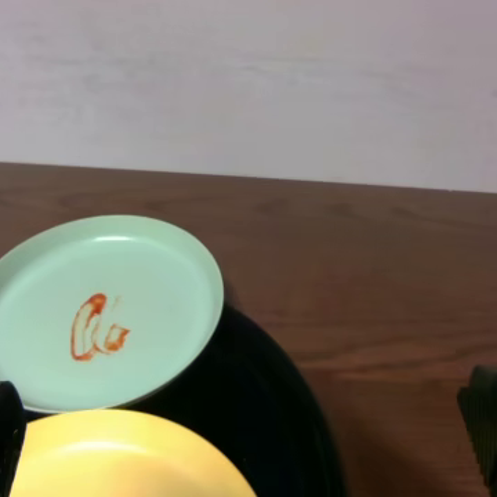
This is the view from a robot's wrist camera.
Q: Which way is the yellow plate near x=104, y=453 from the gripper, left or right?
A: left
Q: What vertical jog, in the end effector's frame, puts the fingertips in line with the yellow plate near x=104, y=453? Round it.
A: down 5 in
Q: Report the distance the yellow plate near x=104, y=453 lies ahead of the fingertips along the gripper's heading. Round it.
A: 4 in
